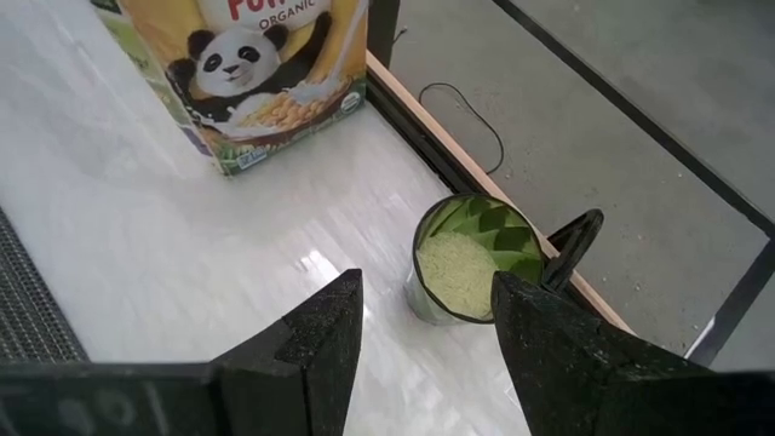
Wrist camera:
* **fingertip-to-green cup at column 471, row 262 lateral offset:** 4.9 cm right
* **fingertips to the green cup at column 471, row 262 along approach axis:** 17.4 cm
